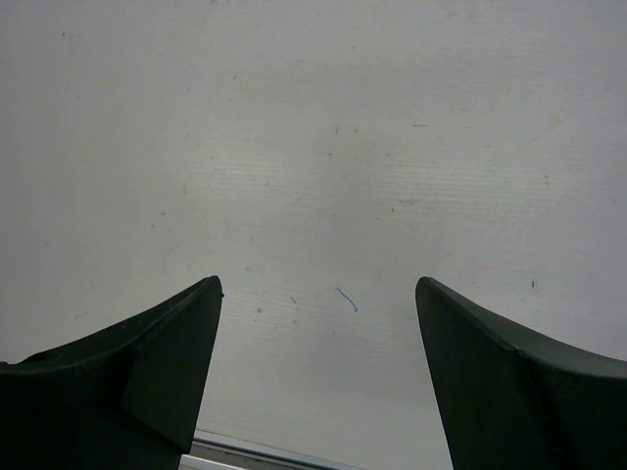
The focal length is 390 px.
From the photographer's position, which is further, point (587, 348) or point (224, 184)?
point (224, 184)

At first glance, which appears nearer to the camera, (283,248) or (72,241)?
(283,248)

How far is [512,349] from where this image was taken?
80 mm

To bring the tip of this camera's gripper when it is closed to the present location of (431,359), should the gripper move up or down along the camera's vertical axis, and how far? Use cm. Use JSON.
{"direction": "down", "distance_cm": 2.2}

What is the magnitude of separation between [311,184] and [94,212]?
8.34 inches

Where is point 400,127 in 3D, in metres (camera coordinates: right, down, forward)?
(0.060, -0.086, 0.293)

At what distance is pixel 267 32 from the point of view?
0.32m

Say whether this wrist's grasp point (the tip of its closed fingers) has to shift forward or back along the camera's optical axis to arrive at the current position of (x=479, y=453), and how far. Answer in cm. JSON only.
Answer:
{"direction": "back", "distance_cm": 5.8}

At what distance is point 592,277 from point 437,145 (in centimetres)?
14.2

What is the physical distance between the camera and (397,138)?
0.29 meters

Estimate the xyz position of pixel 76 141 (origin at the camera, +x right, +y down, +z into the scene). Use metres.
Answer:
(-0.232, -0.095, 0.362)

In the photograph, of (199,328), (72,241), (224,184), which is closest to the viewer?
(199,328)

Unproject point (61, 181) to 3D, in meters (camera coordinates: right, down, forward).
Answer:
(-0.251, -0.057, 0.367)

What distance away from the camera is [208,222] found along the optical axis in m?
0.33

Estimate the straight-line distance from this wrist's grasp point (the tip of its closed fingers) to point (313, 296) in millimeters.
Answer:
165

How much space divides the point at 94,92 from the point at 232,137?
0.493 ft

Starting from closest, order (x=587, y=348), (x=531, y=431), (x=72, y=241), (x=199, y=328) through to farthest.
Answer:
(x=531, y=431)
(x=199, y=328)
(x=587, y=348)
(x=72, y=241)

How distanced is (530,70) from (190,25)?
0.28 m

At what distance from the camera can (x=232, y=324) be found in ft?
1.08

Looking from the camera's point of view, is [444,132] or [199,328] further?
[444,132]

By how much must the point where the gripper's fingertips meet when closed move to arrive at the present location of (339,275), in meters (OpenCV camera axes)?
(0.016, 0.009, 0.157)

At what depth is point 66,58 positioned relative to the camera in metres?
0.36

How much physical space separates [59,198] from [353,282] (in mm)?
295

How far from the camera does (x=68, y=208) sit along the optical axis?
1.201 ft

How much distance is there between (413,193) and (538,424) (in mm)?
237

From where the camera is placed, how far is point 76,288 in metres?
0.37

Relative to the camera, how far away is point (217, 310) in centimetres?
14.4
